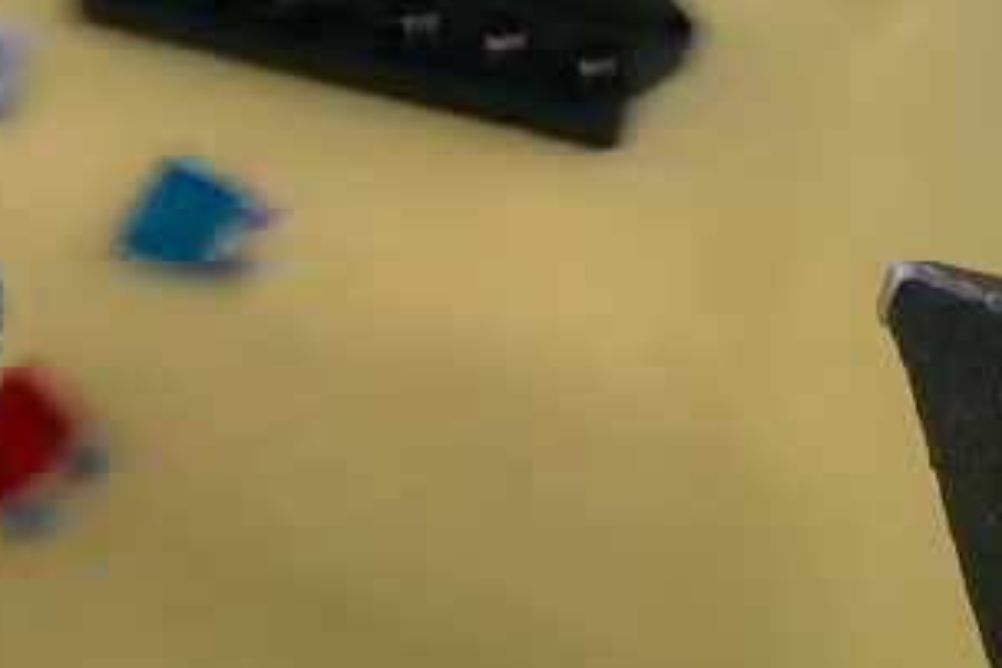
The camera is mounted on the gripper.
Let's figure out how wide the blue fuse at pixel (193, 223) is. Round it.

Looks like 2 centimetres.

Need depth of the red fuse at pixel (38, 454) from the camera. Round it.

That's 16 centimetres.

